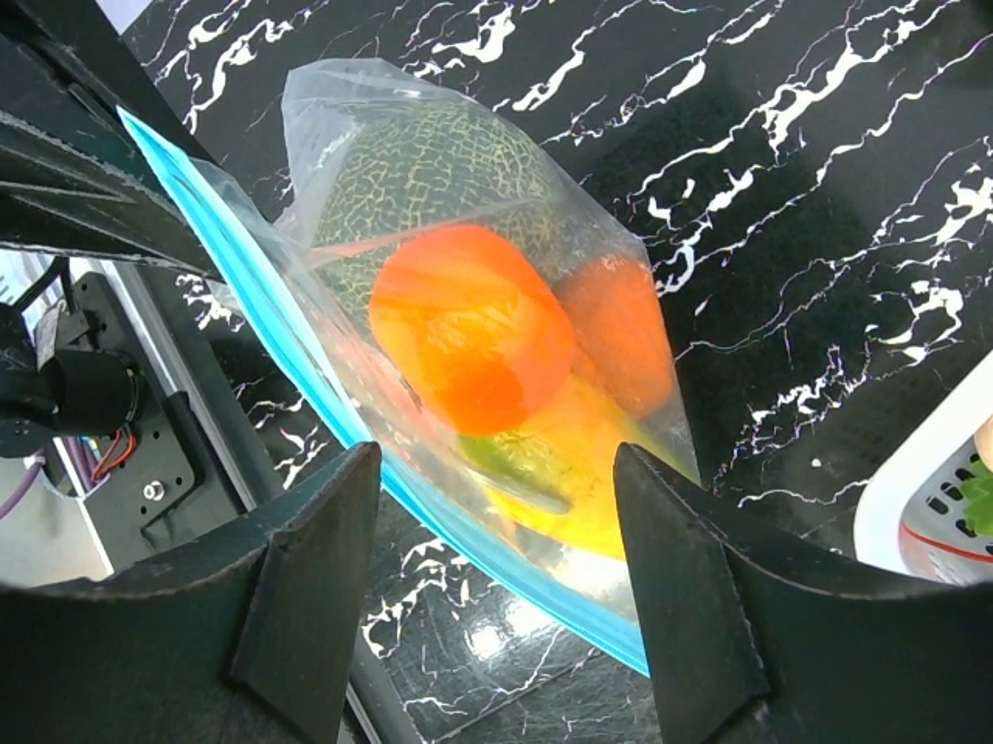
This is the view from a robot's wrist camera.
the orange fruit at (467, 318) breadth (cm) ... 6
